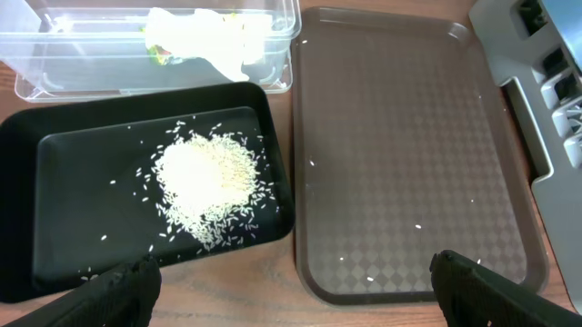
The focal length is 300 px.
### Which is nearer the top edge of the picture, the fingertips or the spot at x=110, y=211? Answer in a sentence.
The spot at x=110, y=211 is nearer the top of the picture than the fingertips.

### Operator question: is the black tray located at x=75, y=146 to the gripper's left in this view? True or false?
true

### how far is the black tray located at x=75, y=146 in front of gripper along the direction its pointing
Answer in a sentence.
The along-axis distance from the fingertips to the black tray located at x=75, y=146 works out to 23.5 centimetres.

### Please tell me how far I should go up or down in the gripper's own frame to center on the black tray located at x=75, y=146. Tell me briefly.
Move the gripper 5.6 centimetres down.

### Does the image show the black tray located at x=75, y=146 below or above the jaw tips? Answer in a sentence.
The black tray located at x=75, y=146 appears above the jaw tips in the image.

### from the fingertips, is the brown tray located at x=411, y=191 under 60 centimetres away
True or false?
true

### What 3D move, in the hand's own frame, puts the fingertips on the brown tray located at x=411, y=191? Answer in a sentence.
It's 14.8 centimetres right, 12.0 centimetres down and 24.5 centimetres forward in the gripper's frame.

